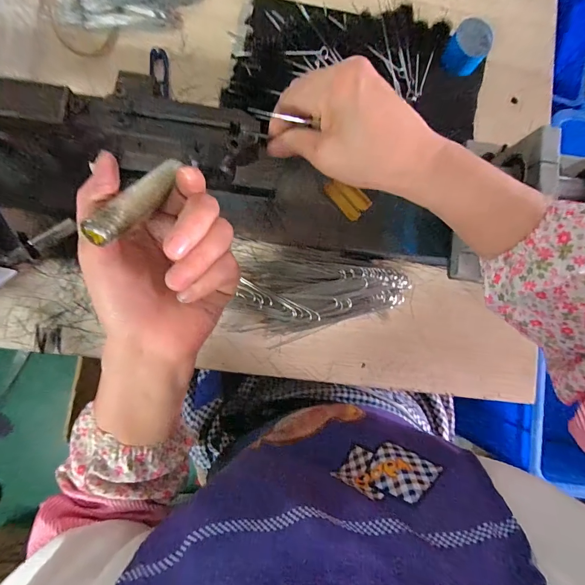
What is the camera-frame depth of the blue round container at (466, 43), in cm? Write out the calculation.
Opposite edges: (483, 20), (452, 75)
True size across the line of sight ≈ 7.9 cm
Size in the image = √((483 - 452)² + (75 - 20)²) = 63 px
Focal length ≈ 340 px
Depth = focal length · true size / size in the image = 340 · 7.9 / 63 = 42.6 cm
